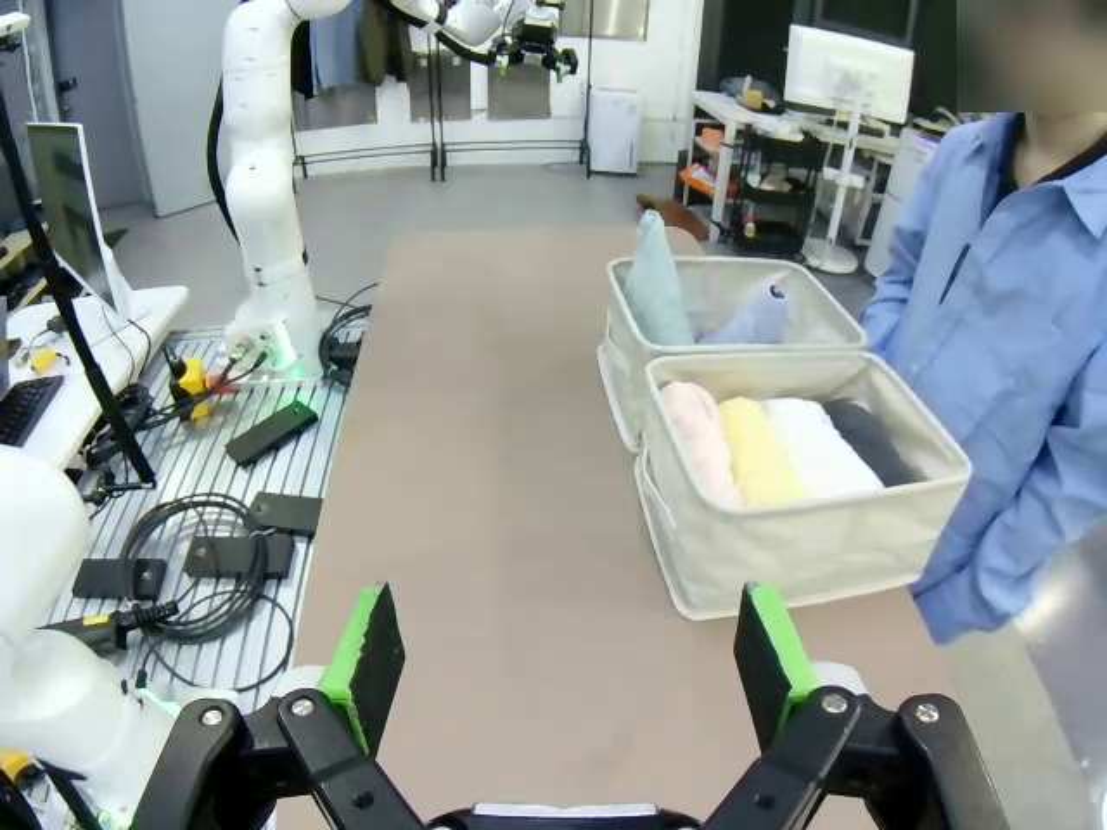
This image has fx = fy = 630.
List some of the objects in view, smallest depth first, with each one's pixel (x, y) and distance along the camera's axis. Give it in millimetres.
1. white fabric storage basket: [815, 552], 502 mm
2. white rolled towel: [822, 460], 570 mm
3. light blue cloth: [997, 320], 570 mm
4. yellow rolled towel: [761, 466], 582 mm
5. pink rolled towel: [696, 417], 601 mm
6. dark gray rolled towel: [858, 426], 636 mm
7. light blue cloth: [652, 293], 729 mm
8. computer monitor: [59, 153], 752 mm
9. white fabric storage basket: [715, 289], 819 mm
10. black keyboard: [25, 403], 850 mm
11. computer monitor: [827, 70], 2528 mm
12. white computer tower: [917, 149], 2595 mm
13. light blue cloth: [334, 38], 3270 mm
14. white computer tower: [614, 125], 3823 mm

